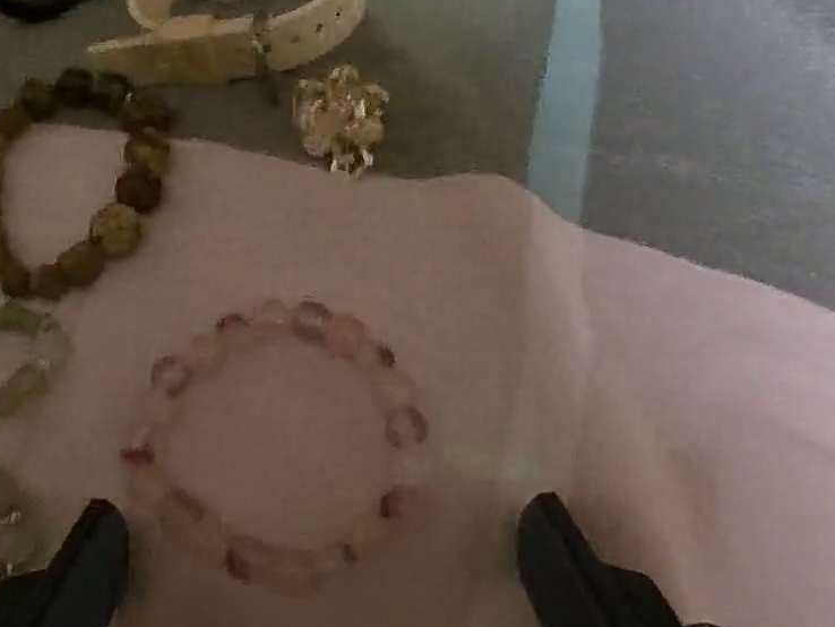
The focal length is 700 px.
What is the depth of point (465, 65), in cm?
17.5
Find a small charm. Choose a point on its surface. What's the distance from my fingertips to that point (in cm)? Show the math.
Where the fingertips would meet: pixel (331, 519), depth: about 12.9 cm
Small charm: pixel (337, 110), depth: about 15.7 cm
Forward = object depth - fingertip depth = 15.7 - 12.9 = 2.8 cm
Right of the fingertips: about 0.2 cm
Down from the fingertips: about -8.7 cm
Total distance = sqrt(forward^2 + right^2 + down^2) = sqrt(2.8^2 + 0.2^2 + (-8.7)^2) = 9.1 cm
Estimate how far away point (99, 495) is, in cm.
12.2
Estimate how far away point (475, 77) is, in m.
0.172
